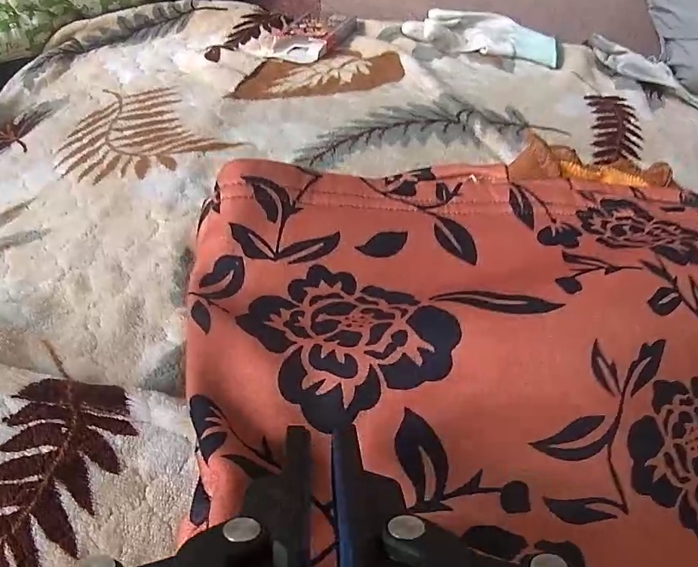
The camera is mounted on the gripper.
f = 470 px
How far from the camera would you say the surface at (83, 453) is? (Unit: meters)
It's roughly 0.16 m from the lens.
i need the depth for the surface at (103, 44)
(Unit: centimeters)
It's 44 cm away.
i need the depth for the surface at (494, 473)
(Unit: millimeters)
Roughly 135 mm.
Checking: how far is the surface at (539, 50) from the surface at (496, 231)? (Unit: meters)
About 0.35 m.
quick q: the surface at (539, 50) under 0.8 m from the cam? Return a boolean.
true
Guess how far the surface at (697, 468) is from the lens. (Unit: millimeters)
It's roughly 132 mm from the lens.
